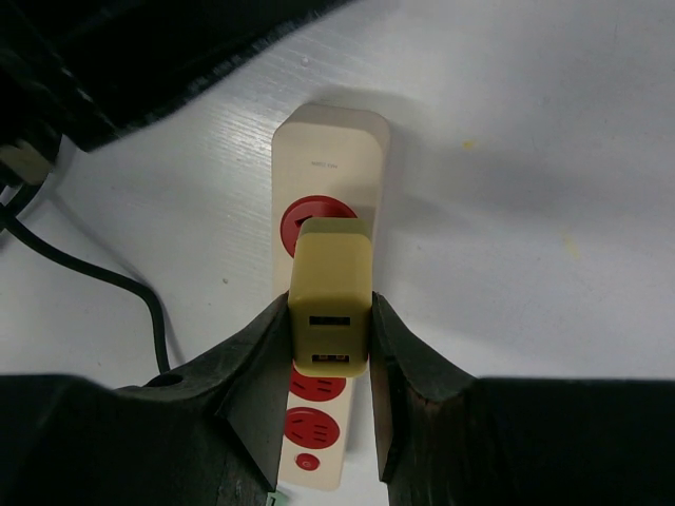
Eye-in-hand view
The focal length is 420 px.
> camera to the point at x=566, y=139 distance pls
173 mm
> Along the viewing direction, how far away is the point at x=360, y=241?
150 mm
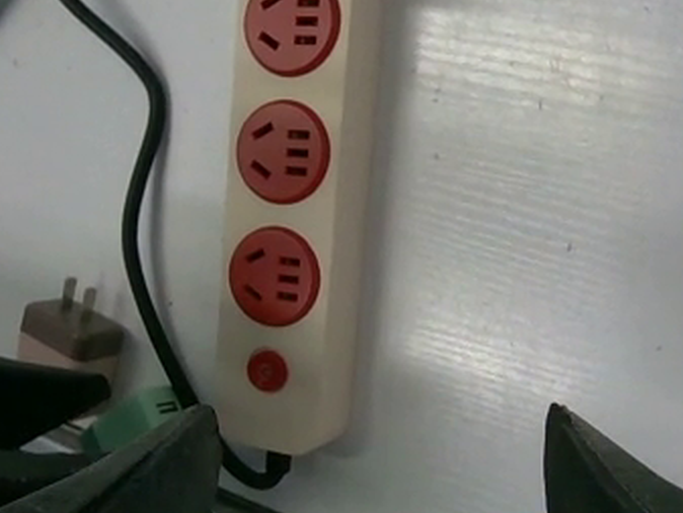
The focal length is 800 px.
> camera to the point at x=57, y=157 distance pls
393 mm
> Along the viewing direction, how far away is the point at x=228, y=203?
304 mm
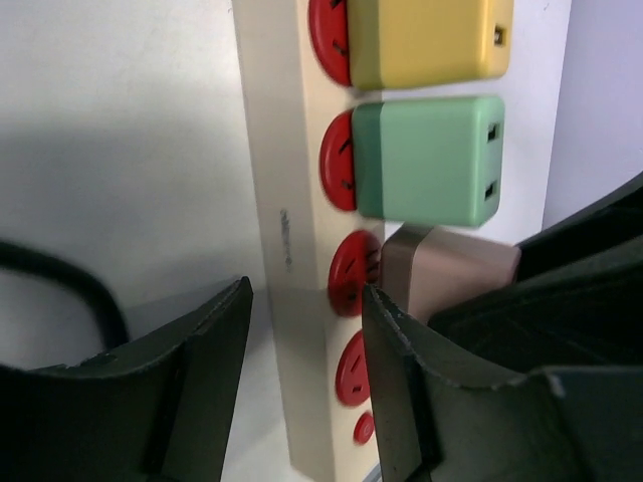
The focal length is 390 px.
> camera to the point at x=23, y=449 distance pls
41 mm
> Along the viewing direction, how far away is the point at x=242, y=139?
141 mm
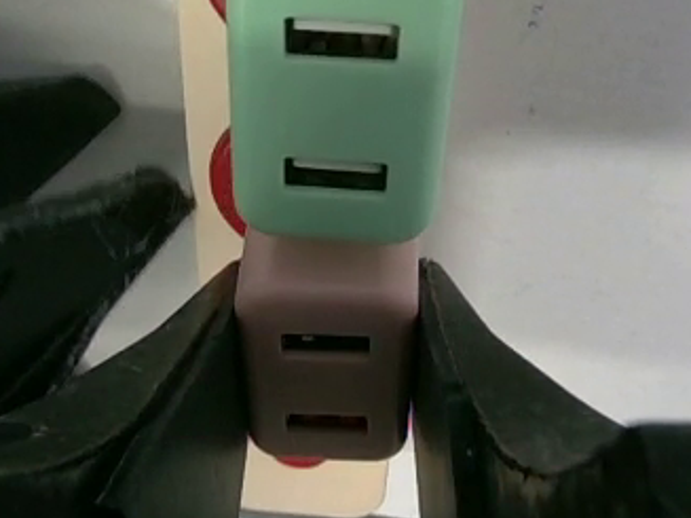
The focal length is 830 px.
> camera to the point at x=664, y=144 distance pls
170 mm
> Along the viewing direction, how far away is the point at x=626, y=364?
216 mm
